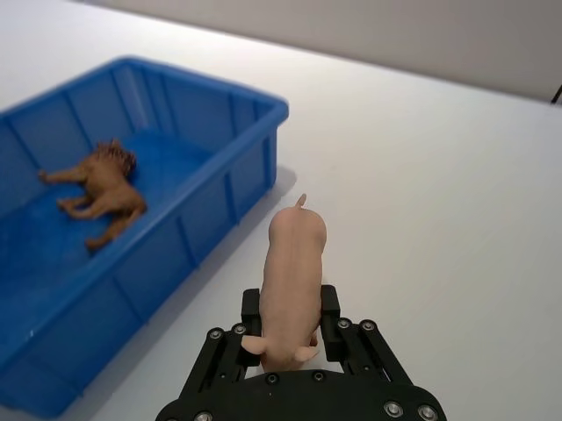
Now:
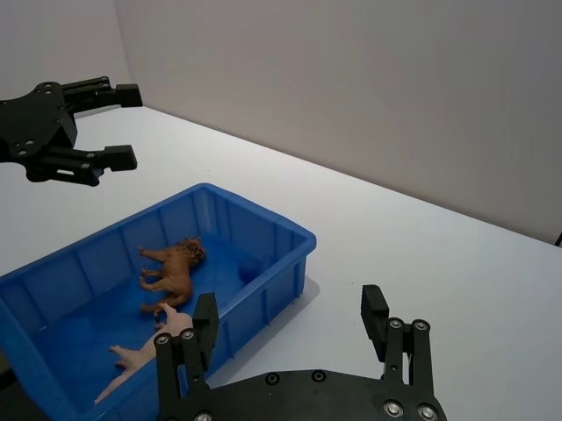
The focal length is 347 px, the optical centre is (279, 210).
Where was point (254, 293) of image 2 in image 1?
[213, 177]
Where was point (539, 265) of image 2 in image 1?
[541, 124]
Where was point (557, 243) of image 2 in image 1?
[554, 100]
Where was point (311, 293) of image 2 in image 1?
[286, 182]
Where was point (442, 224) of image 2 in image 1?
[427, 94]
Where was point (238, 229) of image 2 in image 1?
[183, 115]
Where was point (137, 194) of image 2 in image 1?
hidden
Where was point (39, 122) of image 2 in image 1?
out of view
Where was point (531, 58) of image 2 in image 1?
out of view
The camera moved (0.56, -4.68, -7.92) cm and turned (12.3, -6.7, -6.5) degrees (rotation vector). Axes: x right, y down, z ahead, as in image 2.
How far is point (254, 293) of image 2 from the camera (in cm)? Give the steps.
In image 1: (213, 177)
Lens distortion: small
With the camera's turn undone = (213, 177) rotated by (-12.3, 6.7, 6.5) degrees = (254, 247)
Disparity in y = 247 - 293 = -46 px
Pixels from centre = 247 - 210 = 37 px
Depth = (focal length * move down - pixels from centre * move ahead) / disparity = (347 * (-4.68) - 37 * (-7.92)) / (-46) = (-1623.96 - (-293.04)) / (-46) = -1330.92 / (-46) = 28.9 cm
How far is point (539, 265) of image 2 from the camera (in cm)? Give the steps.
In image 1: (541, 124)
Lens distortion: small
With the camera's turn undone = (541, 124) rotated by (-12.3, 6.7, 6.5) degrees = (609, 230)
Disparity in x = 609 - 539 = 70 px
Pixels from centre = 609 - 279 = 330 px
Depth = (focal length * move right - pixels from centre * move ahead) / disparity = (347 * 0.56 - 330 * (-7.92)) / 70 = (194.32 - (-2613.6)) / 70 = 2807.92 / 70 = 40.1 cm
